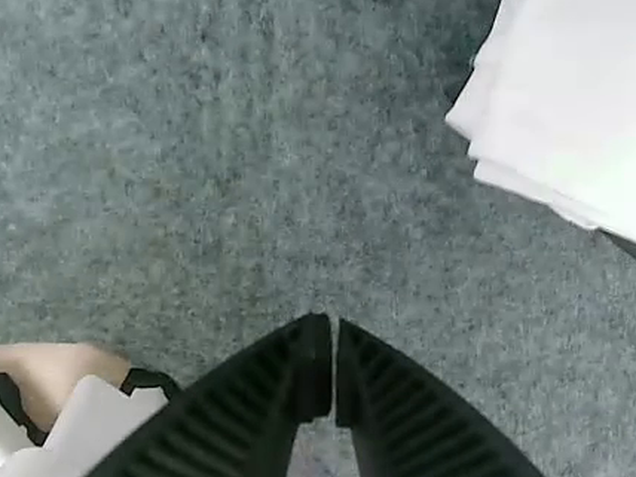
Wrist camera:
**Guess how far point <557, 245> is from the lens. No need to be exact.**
approximately 24 cm

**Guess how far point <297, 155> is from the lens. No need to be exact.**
approximately 22 cm

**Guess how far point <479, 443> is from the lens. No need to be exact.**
approximately 10 cm

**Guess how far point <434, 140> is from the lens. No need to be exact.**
approximately 23 cm

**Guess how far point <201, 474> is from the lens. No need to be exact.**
approximately 9 cm

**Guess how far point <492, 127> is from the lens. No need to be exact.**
approximately 17 cm

